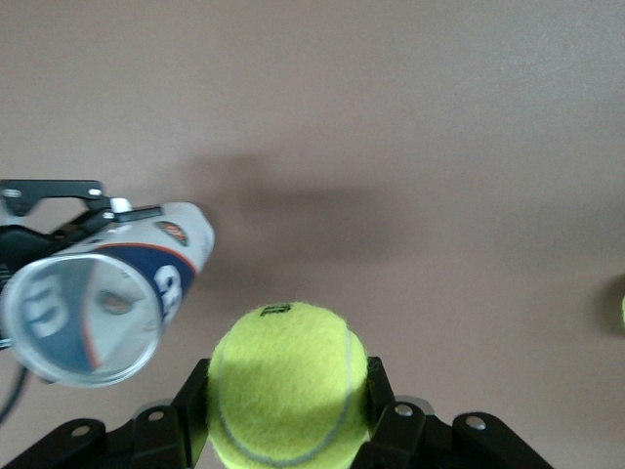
**Question:** At what distance from the camera does the surface at (280, 395) appear in centimeters? Reply in plain English.
**Answer:** In camera coordinates, the surface at (280, 395) has a depth of 12.2 cm.

**Question:** Tell me the distance from the viewpoint to the surface at (520, 35). Answer in centimeters. Reply in plain English.
**Answer:** From where the picture was taken, the surface at (520, 35) is about 31.0 cm away.

**Question:** how far between the surface at (171, 228) and the surface at (367, 183)
Answer in centimeters. Reply in plain English.
**Answer:** The segment joining the surface at (171, 228) and the surface at (367, 183) has a length of 18.5 cm.

**Question:** Camera distance of the surface at (171, 228) in centimeters? Reply in plain English.
**Answer:** The surface at (171, 228) lies at roughly 28.2 cm from the camera.

**Question:** Camera-to-surface at (367, 183) range in centimeters? Reply in plain English.
**Answer:** In this image, the depth of the surface at (367, 183) is roughly 36.6 cm.

**Question:** Range to the surface at (317, 133) in centimeters? Reply in plain English.
**Answer:** The surface at (317, 133) appears at a camera distance of 36.4 cm.

